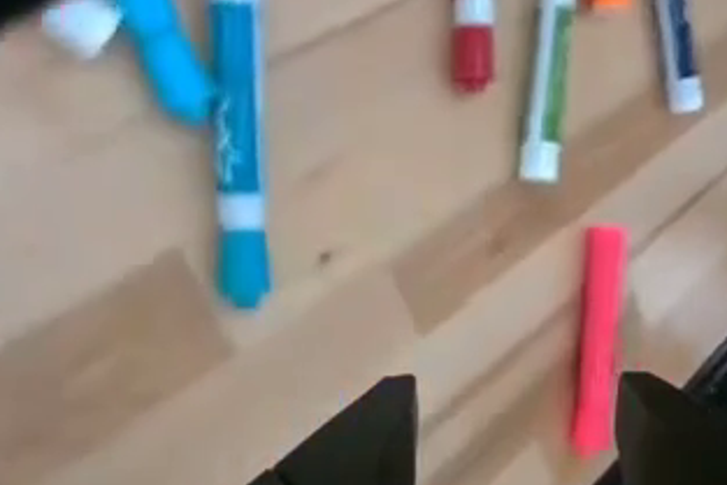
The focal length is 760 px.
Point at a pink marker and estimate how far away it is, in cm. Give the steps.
Location: (593, 435)
Opposite edges: (591, 454), (606, 225)
Size in pixels = √((606 - 591)² + (454 - 225)²) = 229 px
True size ≈ 12.2 cm
Distance from the camera = focal length · true size / size in pixels = 760 · 12.2 / 229 = 40.5 cm
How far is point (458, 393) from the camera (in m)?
0.353
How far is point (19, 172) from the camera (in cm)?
23.2
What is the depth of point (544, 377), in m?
0.387
